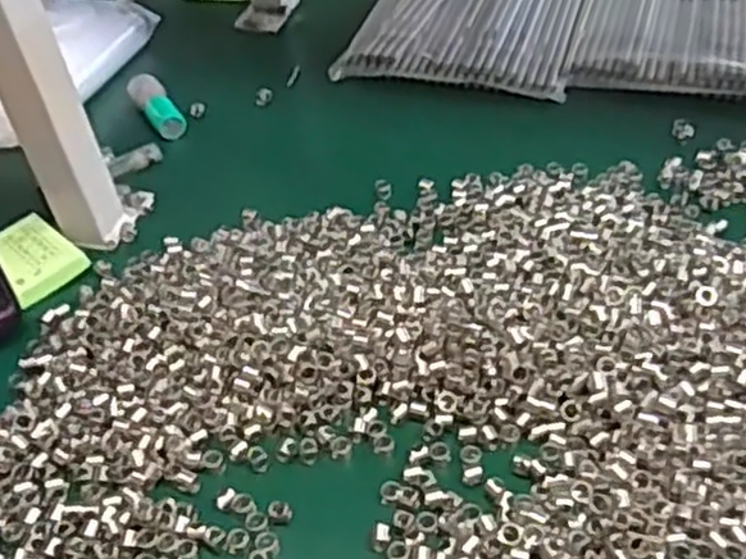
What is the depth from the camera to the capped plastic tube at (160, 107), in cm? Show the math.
Edge pixels: (134, 76), (181, 137)
Physical size across the line of sight ≈ 5.7 cm
Apparent size = √((181 − 134)² + (137 − 76)²) = 77 px
Focal length ≈ 890 px
Depth = focal length × physical size ÷ apparent size = 890 × 5.7 ÷ 77 = 65.9 cm
